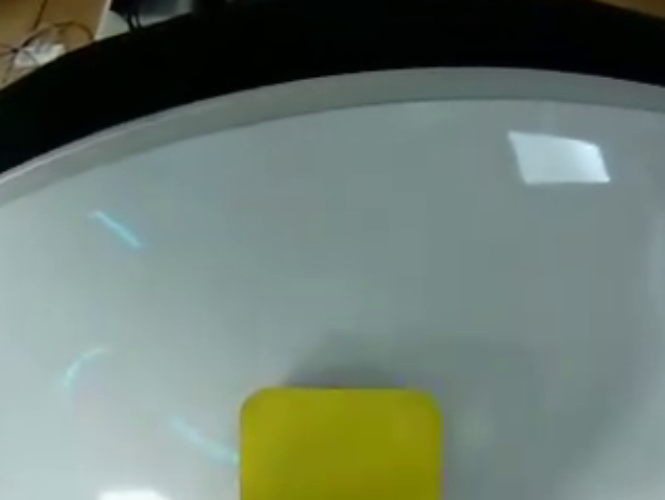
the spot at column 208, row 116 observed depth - 0.15 meters
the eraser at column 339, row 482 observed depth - 0.08 meters
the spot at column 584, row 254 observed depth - 0.14 meters
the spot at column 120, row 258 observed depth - 0.14 meters
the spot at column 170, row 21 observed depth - 0.17 meters
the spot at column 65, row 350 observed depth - 0.13 meters
